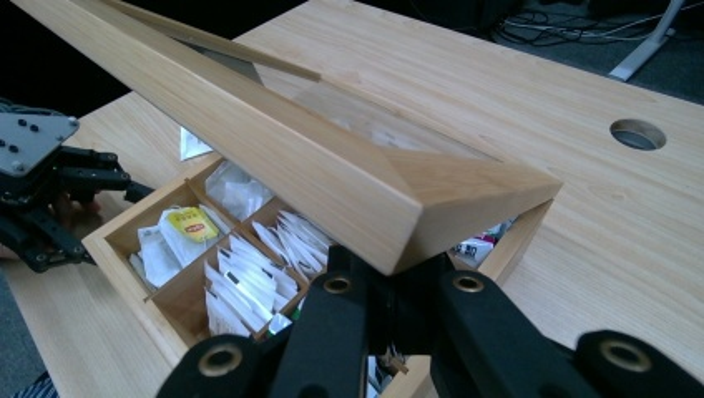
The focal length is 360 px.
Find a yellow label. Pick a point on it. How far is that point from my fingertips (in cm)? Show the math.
Where the fingertips would meet: at (380, 219), depth ≈ 11.2 cm
Yellow label: at (190, 219), depth ≈ 26.5 cm
Ahead = object depth - fingertip depth = 26.5 - 11.2 = 15.3 cm
Right of the fingertips ≈ -12.8 cm
Down from the fingertips ≈ 0.9 cm
Distance = sqrt(ahead^2 + right^2 + down^2) = sqrt(15.3^2 + (-12.8)^2 + 0.9^2) = 20.0 cm
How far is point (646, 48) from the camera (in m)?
1.531
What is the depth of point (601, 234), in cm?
30.0
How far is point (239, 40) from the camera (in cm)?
57.3
